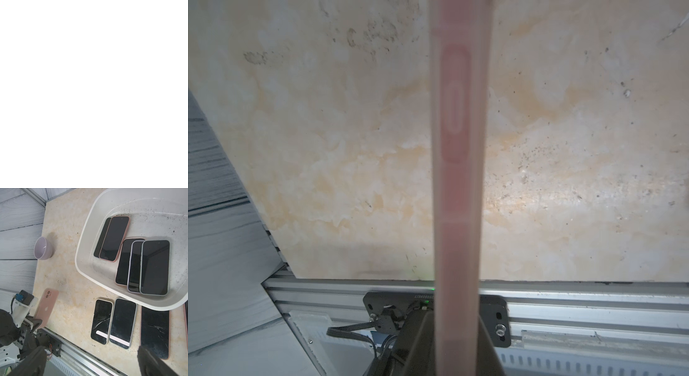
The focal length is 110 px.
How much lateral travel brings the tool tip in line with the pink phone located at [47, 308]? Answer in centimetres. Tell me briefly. Approximately 16.5 centimeters to the left.
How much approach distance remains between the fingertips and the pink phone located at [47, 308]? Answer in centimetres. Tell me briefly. Looks like 24.2 centimeters.
